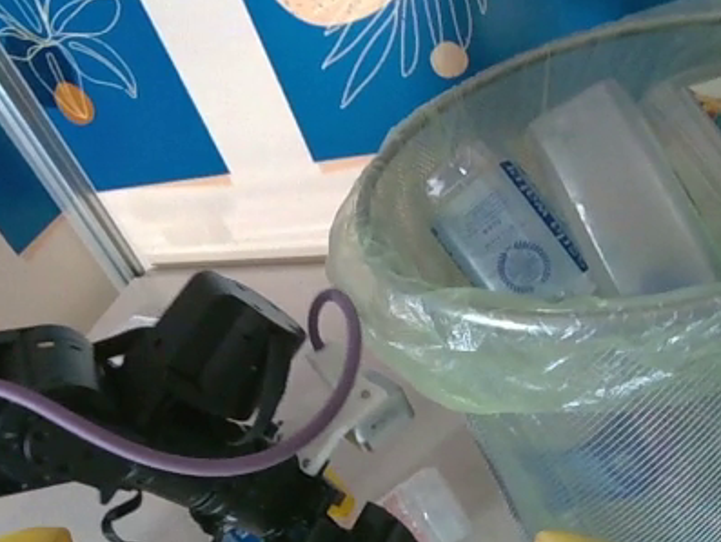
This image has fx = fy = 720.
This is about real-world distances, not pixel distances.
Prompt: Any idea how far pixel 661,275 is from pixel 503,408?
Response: 107 millimetres.

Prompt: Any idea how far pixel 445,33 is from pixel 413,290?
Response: 428 millimetres.

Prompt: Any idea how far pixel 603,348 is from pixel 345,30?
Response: 515 millimetres.

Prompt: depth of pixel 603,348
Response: 267 millimetres.

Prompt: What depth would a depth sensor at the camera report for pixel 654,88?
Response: 433 millimetres.

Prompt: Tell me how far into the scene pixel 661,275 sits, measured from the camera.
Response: 359 millimetres.

